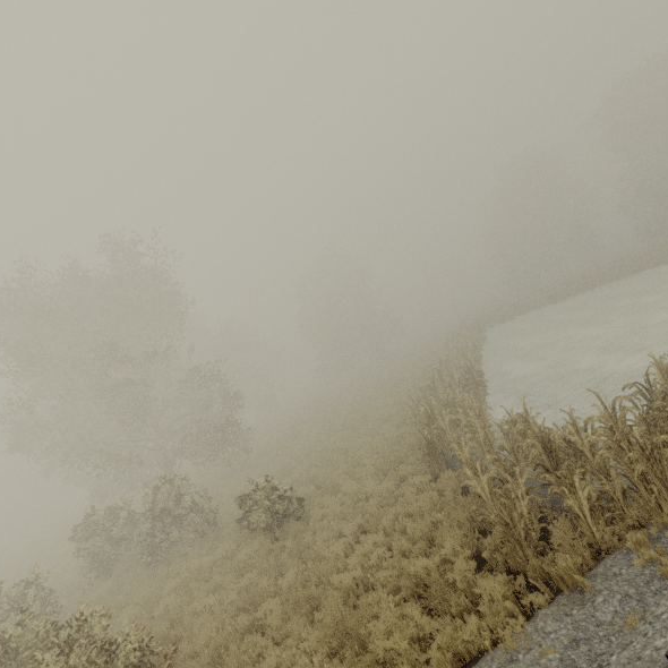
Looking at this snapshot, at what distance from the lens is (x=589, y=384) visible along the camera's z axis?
1404cm

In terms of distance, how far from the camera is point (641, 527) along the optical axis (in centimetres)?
625

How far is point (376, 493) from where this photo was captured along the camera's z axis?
11.7 metres

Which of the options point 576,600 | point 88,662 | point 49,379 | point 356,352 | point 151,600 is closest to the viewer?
point 576,600

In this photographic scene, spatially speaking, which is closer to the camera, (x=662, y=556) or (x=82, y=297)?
(x=662, y=556)

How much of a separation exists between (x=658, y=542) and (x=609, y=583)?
108cm

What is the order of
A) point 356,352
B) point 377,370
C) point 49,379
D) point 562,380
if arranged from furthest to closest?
1. point 356,352
2. point 377,370
3. point 49,379
4. point 562,380

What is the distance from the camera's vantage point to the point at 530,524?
7.07m

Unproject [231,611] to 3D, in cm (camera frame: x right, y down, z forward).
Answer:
(-249, 674, 858)

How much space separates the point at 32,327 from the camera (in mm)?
19409

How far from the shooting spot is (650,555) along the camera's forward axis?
5.19 meters

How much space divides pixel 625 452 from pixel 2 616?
664 inches

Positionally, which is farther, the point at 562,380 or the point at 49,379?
the point at 49,379

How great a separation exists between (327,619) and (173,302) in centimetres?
2323

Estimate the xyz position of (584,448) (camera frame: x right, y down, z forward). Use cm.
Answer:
(550, 254, 796)

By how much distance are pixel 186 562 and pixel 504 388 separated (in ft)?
51.2

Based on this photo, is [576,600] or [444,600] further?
[444,600]

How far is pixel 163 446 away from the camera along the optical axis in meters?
24.8

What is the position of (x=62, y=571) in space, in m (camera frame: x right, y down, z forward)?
(-14.59, 12.79, 19.02)
